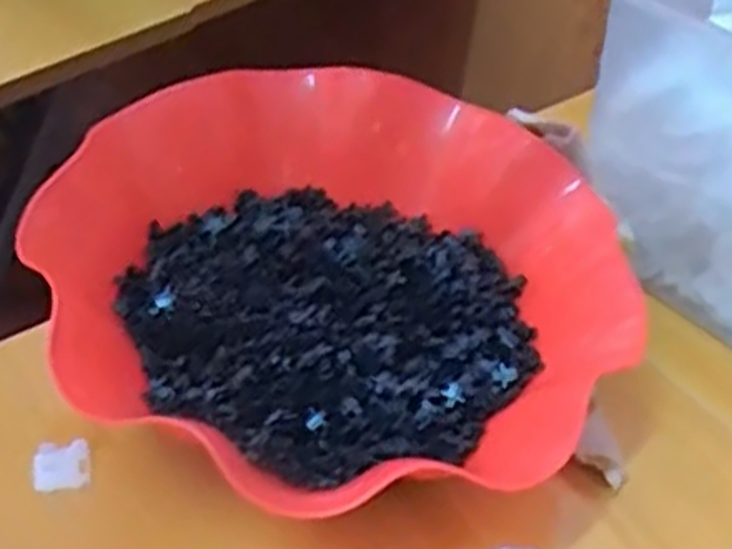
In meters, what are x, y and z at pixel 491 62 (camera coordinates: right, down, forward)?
(0.102, -0.173, 0.840)

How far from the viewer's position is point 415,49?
802mm

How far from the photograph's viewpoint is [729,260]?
0.435 metres

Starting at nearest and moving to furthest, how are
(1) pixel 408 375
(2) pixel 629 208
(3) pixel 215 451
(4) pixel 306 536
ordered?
(3) pixel 215 451 < (4) pixel 306 536 < (1) pixel 408 375 < (2) pixel 629 208

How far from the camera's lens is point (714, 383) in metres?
0.444

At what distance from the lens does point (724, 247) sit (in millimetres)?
430

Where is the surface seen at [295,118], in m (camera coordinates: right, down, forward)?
(-0.031, -0.068, 0.451)

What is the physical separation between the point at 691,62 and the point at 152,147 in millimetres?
228

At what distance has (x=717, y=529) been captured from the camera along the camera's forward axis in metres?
0.395

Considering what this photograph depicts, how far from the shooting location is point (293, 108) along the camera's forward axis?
448 mm

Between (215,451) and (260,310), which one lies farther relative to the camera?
(260,310)

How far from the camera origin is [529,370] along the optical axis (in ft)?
1.320

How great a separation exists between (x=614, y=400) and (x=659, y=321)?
0.057 metres

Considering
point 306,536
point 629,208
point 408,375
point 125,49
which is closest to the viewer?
point 306,536

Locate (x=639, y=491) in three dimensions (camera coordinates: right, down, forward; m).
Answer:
(0.107, 0.085, 0.402)

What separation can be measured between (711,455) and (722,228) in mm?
92

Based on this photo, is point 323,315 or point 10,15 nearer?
point 323,315

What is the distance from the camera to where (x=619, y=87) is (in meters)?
0.438

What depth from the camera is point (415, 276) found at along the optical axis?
1.392 feet

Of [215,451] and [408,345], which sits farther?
[408,345]

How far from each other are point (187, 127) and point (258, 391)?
11.6 centimetres

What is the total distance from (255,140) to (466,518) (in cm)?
18.3
